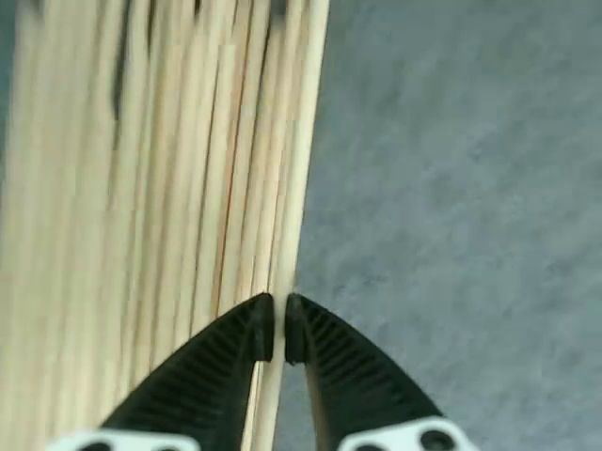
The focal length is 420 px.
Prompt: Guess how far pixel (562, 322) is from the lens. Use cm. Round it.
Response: Approximately 17 centimeters.

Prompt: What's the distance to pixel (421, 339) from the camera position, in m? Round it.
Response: It's roughly 0.16 meters from the lens.

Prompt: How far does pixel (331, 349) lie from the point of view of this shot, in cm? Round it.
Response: Around 10 centimeters.

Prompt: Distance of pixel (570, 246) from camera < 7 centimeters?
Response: no

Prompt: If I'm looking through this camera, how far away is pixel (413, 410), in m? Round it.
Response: Pixel (413, 410) sits about 0.08 meters away.

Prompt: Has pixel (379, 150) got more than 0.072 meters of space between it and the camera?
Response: yes

